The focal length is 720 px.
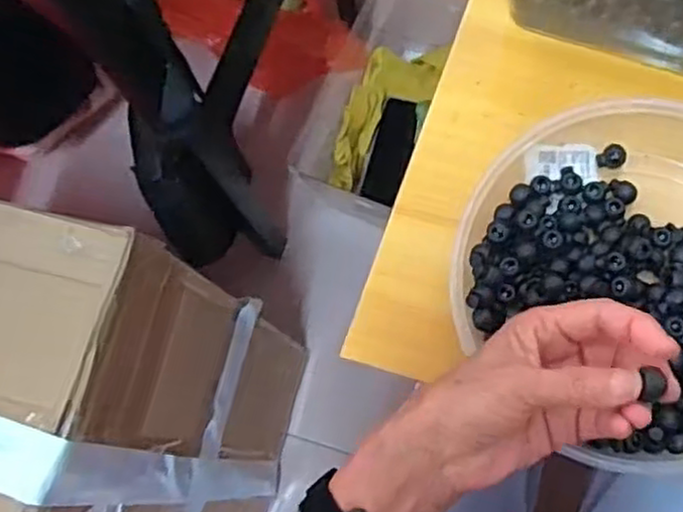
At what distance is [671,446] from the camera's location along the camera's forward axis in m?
0.379

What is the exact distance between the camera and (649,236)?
16.77 inches

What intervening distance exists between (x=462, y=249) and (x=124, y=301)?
25.3 centimetres

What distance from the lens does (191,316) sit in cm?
65.6

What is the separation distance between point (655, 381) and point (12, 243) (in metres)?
0.438

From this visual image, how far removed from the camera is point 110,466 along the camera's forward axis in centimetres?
56.5

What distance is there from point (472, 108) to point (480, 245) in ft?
0.378

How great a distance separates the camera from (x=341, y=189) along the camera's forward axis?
1.012m

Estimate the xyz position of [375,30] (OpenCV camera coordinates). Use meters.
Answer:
(0.066, -0.332, 1.124)

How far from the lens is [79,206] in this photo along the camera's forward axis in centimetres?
97.1

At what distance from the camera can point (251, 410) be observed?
927 mm

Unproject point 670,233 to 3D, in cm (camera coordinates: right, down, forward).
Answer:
(21.1, -1.5, 42.8)

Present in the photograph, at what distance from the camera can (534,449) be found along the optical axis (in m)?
0.327

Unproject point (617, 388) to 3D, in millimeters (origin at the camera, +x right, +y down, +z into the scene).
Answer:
(119, 57, 287)

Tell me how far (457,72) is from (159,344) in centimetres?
31.4

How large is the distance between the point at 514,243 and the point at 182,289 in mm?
310

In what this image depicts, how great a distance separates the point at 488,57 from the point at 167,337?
0.336m

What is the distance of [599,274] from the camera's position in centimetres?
41.5
